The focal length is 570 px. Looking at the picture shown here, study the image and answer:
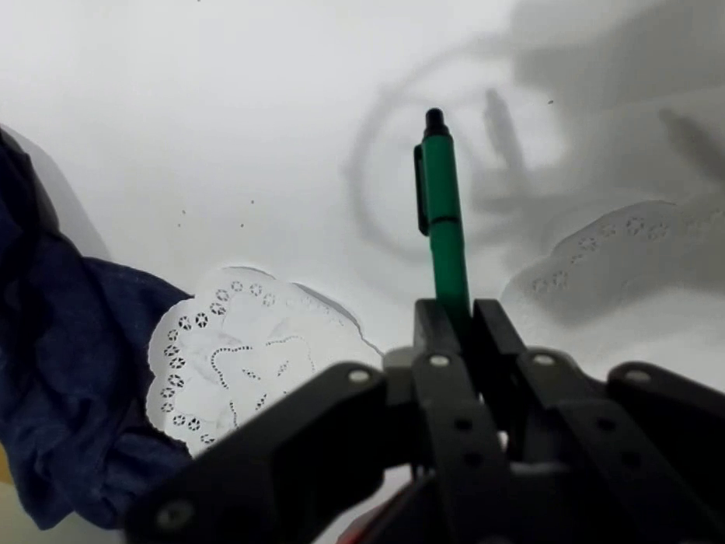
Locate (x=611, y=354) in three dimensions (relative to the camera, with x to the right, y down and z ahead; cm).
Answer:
(19.1, 6.4, 44.1)

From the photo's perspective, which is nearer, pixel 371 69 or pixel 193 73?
pixel 371 69

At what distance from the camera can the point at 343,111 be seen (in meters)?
0.400

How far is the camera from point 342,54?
0.380 m

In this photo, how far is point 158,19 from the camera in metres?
0.403

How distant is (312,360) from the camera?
1.720ft

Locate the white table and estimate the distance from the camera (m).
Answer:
[162,88], 0.429 m

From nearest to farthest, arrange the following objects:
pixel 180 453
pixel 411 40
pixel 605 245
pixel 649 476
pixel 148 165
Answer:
1. pixel 649 476
2. pixel 411 40
3. pixel 605 245
4. pixel 148 165
5. pixel 180 453

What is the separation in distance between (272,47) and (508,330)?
1.026 ft

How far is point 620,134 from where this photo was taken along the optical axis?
0.360 m

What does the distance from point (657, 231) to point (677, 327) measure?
0.081m

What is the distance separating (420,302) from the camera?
16.7cm

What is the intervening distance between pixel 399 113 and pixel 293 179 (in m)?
0.099

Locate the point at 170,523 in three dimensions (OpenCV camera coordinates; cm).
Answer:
(-2.8, 3.6, 8.2)

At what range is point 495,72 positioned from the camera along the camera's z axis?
361 mm

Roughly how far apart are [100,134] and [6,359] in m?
0.224

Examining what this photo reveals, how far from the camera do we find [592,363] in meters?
0.450

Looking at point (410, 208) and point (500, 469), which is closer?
point (500, 469)

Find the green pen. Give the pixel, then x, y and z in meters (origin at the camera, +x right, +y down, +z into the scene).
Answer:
(444, 188), at (0.026, -0.027, 0.182)
